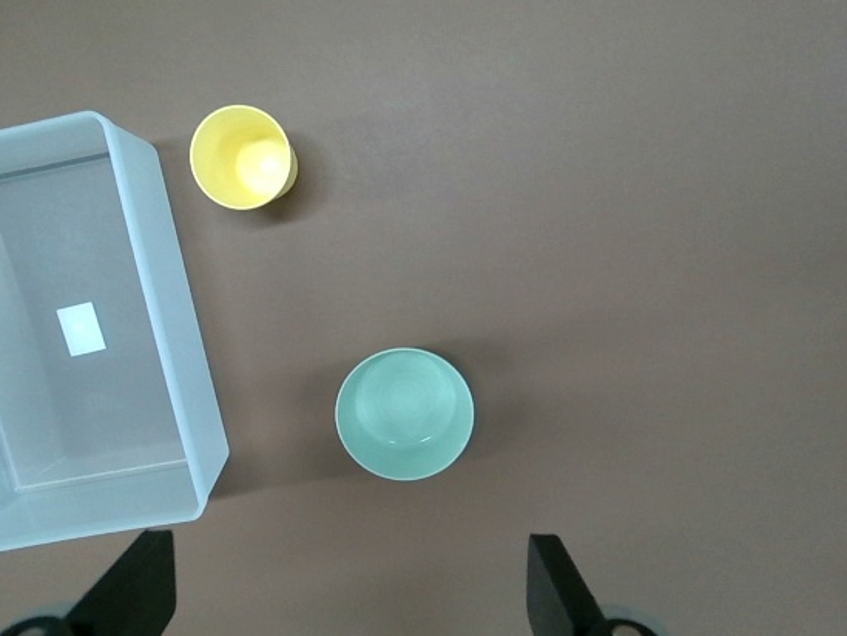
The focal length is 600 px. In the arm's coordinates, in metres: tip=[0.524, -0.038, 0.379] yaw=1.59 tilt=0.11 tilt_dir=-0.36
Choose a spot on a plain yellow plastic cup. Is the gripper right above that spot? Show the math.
Plain yellow plastic cup: at (241, 155)
Where the gripper would land: (398, 303)
Error right in the image ≈ -0.134 m
Error up in the image ≈ 0.135 m
Image right, in the arm's axes = (cos(yaw), sin(yaw)) = (cos(1.59), sin(1.59)) = (-0.019, 1.000)
Image up, in the arm's axes = (-sin(yaw), cos(yaw)) = (-1.000, -0.019)
Move = error right · image right + error up · image up = -0.134 · (-0.019, 1.000) + 0.135 · (-1.000, -0.019) = (-0.132, -0.137) m
Target = tip + move = (0.524, -0.038) + (-0.132, -0.137) = (0.392, -0.175) m
Length of the move = √((-0.132)² + (-0.137)²) = 0.190 m
Lined up (within 0.02 m)? 0.190 ≥ 0.02, so no
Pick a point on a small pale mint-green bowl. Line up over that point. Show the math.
Small pale mint-green bowl: at (406, 402)
Where the gripper would land: (398, 303)
Error right in the image ≈ 0.006 m
Error up in the image ≈ -0.093 m
Image right, in the arm's axes = (cos(yaw), sin(yaw)) = (cos(1.59), sin(1.59)) = (-0.019, 1.000)
Image up, in the arm's axes = (-sin(yaw), cos(yaw)) = (-1.000, -0.019)
Move = error right · image right + error up · image up = 0.006 · (-0.019, 1.000) + (-0.093) · (-1.000, -0.019) = (0.093, 0.008) m
Target = tip + move = (0.524, -0.038) + (0.093, 0.008) = (0.617, -0.030) m
Length of the move = √(0.093² + 0.008²) = 0.093 m
Already lined up (within 0.02 m)? 0.093 ≥ 0.02, so no
